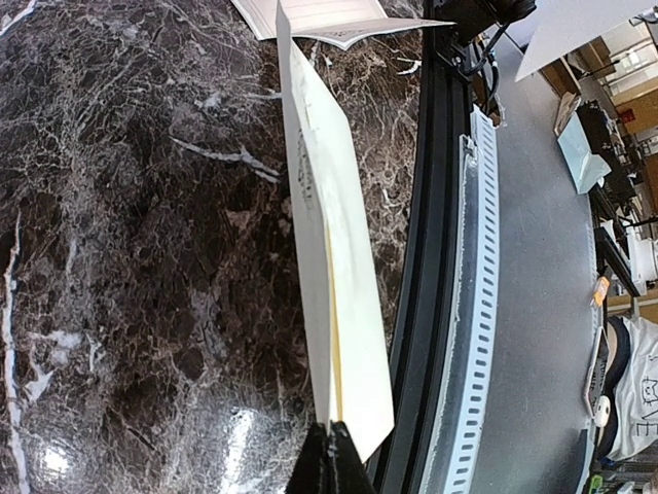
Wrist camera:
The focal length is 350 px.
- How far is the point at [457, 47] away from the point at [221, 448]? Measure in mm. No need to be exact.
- 471 millimeters
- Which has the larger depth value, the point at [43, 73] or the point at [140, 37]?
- the point at [140, 37]
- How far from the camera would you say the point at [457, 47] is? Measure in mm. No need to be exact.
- 371 millimeters
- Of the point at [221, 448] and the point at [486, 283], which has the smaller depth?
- the point at [221, 448]
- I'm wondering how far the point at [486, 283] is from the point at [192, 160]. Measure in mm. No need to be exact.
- 270 millimeters
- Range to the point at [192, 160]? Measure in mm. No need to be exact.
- 191 millimeters
